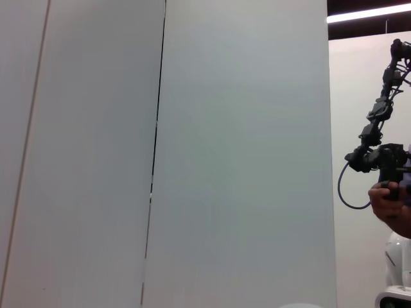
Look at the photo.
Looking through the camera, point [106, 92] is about 71.5 cm away.
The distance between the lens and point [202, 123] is 90.6 cm.
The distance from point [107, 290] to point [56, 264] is 16.2 cm.
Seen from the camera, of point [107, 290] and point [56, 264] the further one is point [107, 290].
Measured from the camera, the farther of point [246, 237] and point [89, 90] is point [246, 237].
